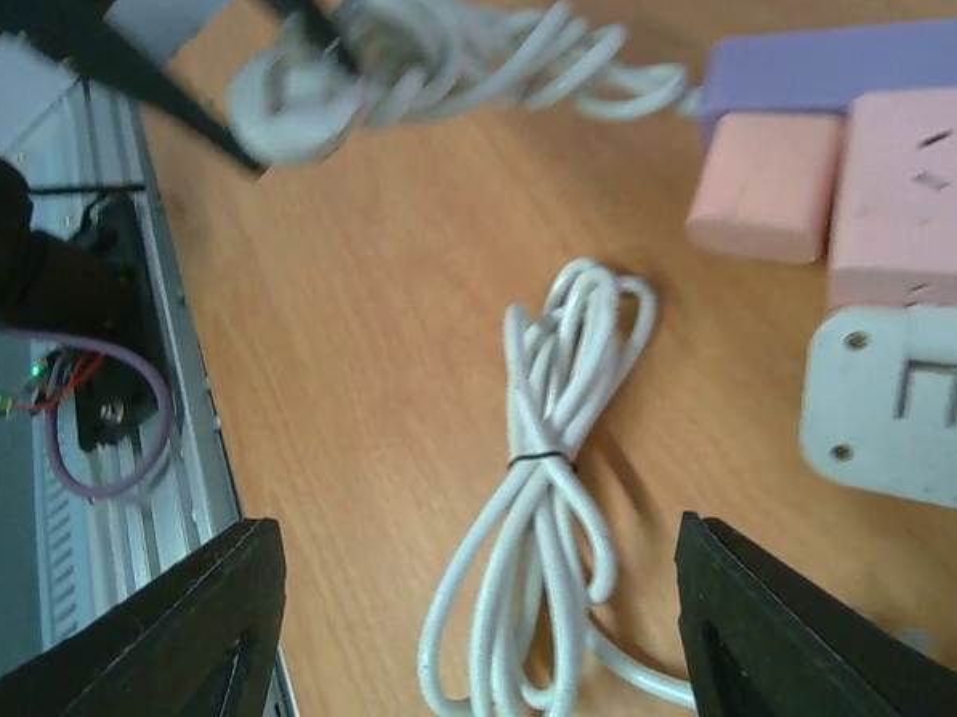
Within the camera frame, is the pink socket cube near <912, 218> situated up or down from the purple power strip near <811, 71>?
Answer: Down
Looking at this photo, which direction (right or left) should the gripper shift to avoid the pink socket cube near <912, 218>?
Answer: Left
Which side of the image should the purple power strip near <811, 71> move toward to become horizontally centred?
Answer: Left
